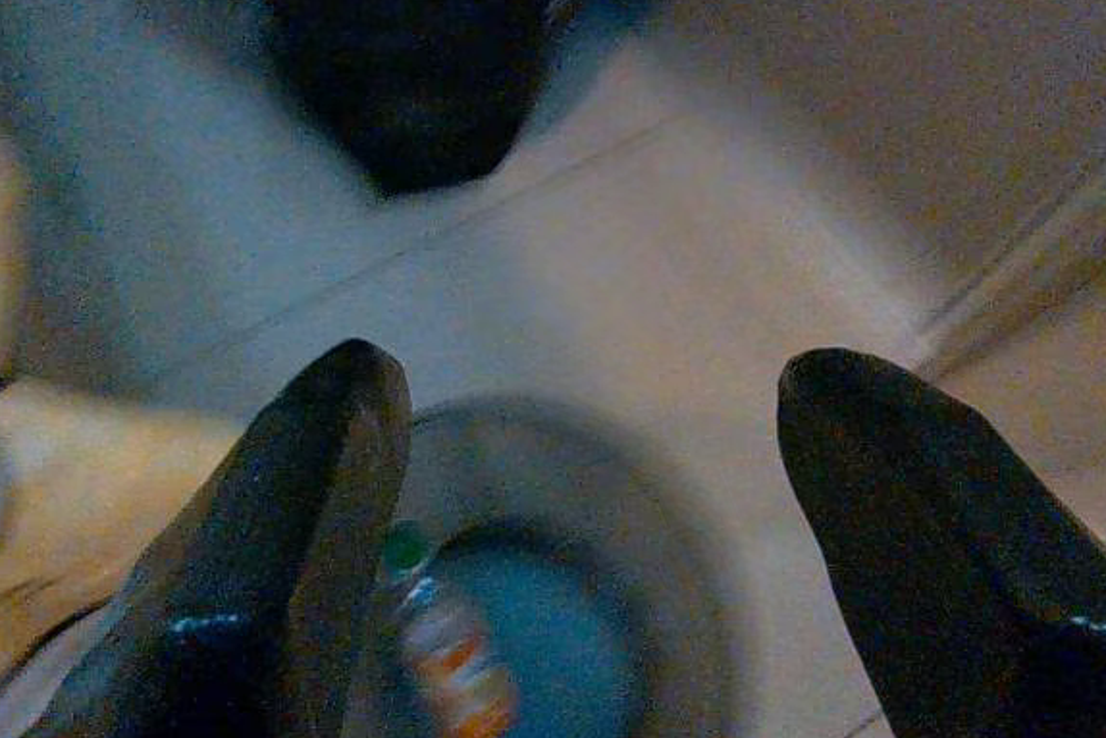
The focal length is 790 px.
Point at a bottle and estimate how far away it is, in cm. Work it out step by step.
Position in the image: (465, 688)
Edges: (397, 658), (483, 619)
Size in pixels = √((483 - 397)² + (658 - 619)²) = 94 px
Actual size ≈ 6.4 cm
Depth = focal length · actual size / size in pixels = 790 · 6.4 / 94 = 53.8 cm
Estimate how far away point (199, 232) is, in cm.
86.1
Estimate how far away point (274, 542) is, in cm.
6.3
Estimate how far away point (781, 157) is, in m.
0.883
